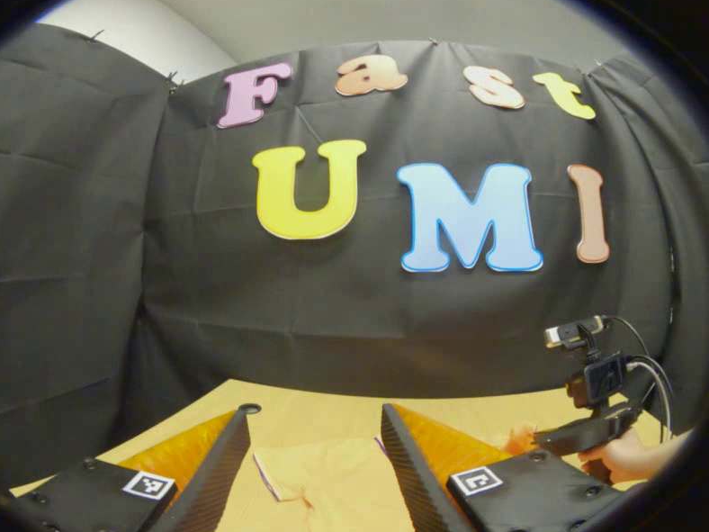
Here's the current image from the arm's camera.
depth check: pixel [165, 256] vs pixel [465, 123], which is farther Pixel [165, 256].
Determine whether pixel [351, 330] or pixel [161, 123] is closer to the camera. Pixel [351, 330].
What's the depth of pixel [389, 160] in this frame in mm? Approx. 779 millimeters.
